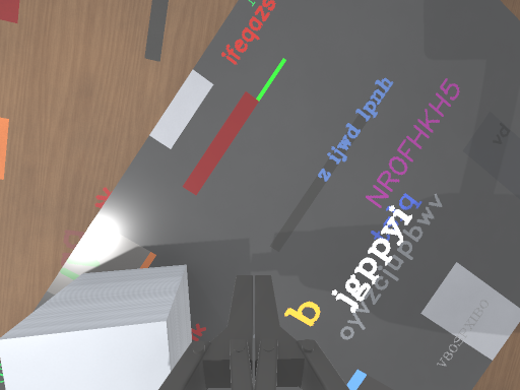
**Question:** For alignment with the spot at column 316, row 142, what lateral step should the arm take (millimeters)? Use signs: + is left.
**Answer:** -43

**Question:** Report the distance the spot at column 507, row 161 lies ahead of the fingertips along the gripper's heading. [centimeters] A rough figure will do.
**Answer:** 8

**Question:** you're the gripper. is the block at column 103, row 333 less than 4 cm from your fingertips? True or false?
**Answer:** False.

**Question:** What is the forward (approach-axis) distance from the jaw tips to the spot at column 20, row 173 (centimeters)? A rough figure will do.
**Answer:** 4

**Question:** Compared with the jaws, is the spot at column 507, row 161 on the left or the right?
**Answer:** right

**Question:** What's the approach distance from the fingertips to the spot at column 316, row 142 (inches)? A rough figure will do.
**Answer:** 3

